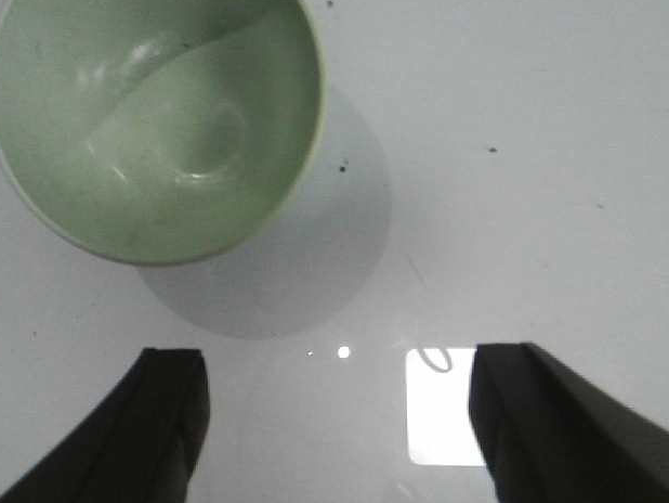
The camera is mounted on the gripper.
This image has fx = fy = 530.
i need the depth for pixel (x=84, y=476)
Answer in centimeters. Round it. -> 8 cm
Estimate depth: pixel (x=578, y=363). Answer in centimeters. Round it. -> 26 cm
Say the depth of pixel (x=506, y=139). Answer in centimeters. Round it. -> 26 cm
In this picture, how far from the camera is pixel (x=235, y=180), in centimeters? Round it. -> 26 cm
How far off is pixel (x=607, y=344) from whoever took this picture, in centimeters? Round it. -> 26 cm
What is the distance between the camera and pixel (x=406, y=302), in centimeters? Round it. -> 26 cm
